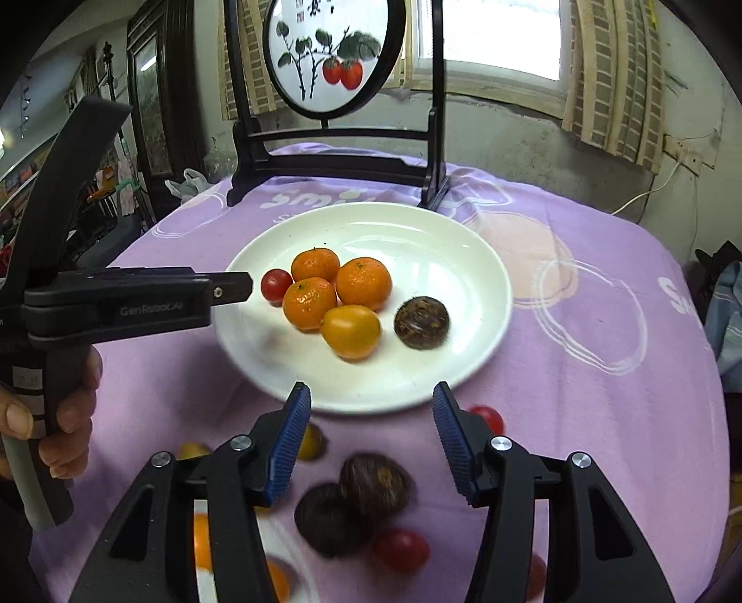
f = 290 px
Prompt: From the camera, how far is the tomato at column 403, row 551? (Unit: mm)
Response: ~108 mm.

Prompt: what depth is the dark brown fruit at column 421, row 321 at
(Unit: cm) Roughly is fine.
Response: ~20 cm.

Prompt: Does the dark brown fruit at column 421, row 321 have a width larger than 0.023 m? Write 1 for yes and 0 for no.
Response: 1

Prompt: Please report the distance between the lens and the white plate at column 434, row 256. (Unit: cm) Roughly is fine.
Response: ~28 cm.

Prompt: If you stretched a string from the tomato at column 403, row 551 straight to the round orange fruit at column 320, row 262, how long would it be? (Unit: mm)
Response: ~217 mm.

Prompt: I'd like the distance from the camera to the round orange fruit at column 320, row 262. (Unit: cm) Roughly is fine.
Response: ~24 cm.

